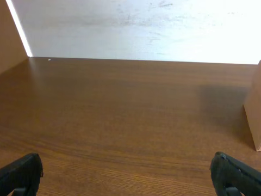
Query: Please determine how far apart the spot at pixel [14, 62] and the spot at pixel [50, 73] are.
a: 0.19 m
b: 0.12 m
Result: a
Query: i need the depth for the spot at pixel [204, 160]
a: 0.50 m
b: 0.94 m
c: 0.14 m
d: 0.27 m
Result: d
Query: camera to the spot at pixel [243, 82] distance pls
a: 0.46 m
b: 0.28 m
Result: a
